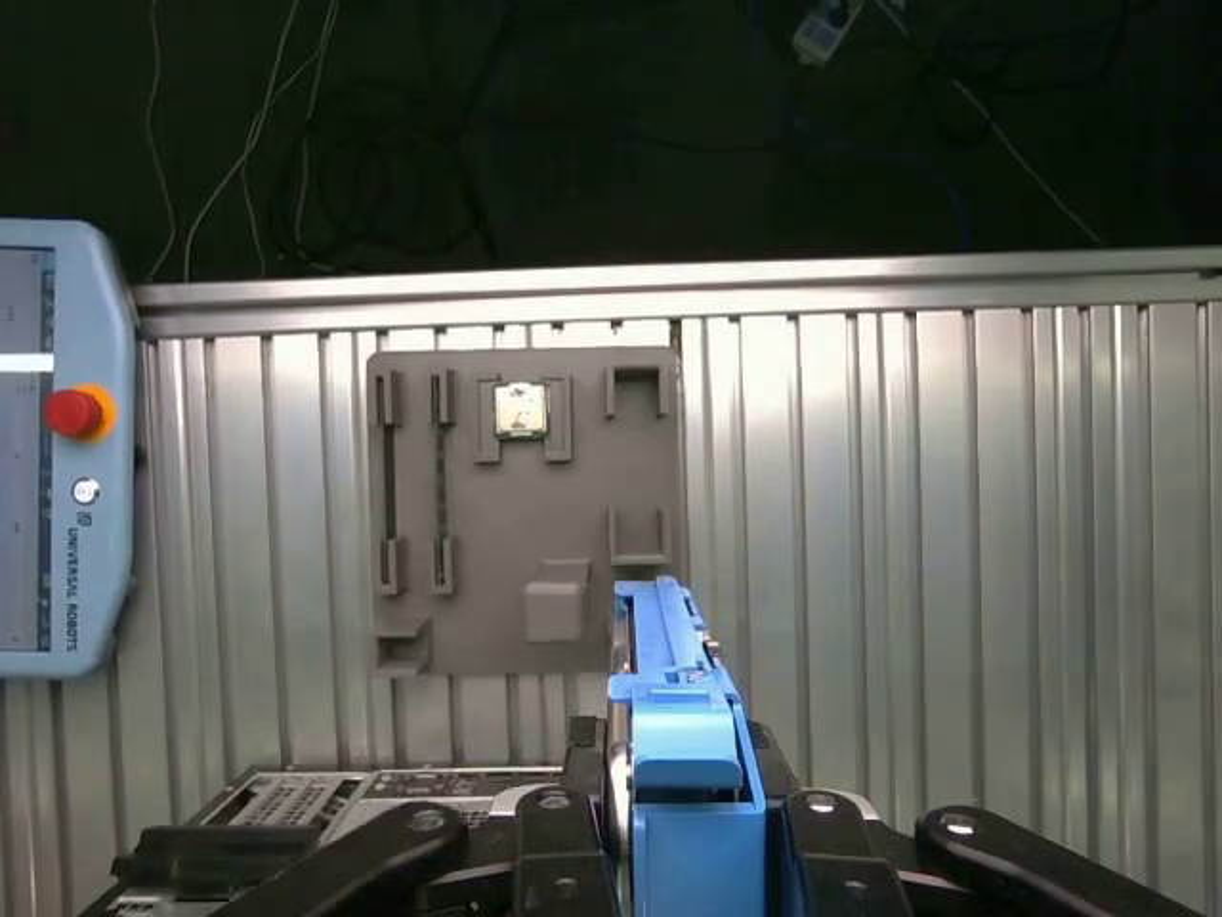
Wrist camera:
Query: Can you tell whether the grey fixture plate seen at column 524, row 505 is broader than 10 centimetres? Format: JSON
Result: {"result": true}
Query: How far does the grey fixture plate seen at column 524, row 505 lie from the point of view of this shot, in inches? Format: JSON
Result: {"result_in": 19.9}
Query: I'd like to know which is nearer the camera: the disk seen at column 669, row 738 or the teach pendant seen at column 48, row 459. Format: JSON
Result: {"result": "disk"}
